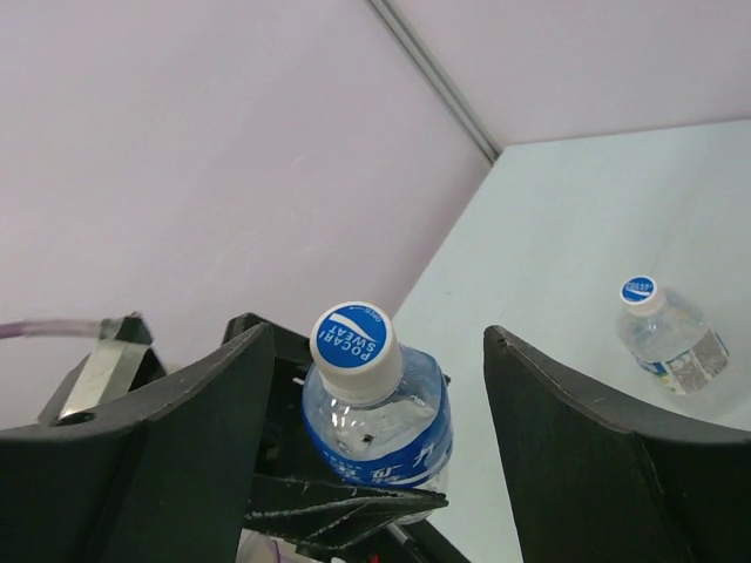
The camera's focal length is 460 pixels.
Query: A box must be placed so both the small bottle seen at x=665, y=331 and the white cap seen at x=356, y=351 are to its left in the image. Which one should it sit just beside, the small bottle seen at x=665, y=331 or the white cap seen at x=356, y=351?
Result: The small bottle
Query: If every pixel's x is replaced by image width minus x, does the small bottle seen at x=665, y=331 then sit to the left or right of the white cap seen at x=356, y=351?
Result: Left
